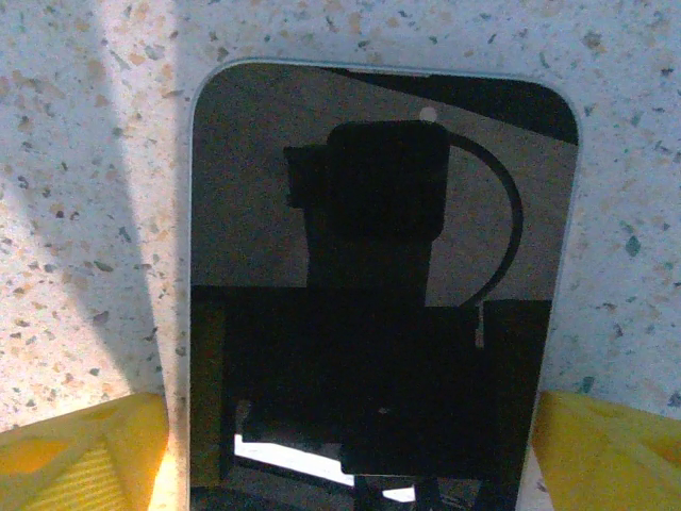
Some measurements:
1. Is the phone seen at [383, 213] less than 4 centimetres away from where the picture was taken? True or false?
False
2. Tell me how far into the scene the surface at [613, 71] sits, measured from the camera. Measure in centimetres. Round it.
8 centimetres
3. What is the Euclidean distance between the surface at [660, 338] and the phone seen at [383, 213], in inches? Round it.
3 inches
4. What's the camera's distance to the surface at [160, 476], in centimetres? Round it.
10 centimetres
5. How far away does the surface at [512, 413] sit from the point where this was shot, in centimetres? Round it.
9 centimetres
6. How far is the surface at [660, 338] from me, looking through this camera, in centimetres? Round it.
9 centimetres
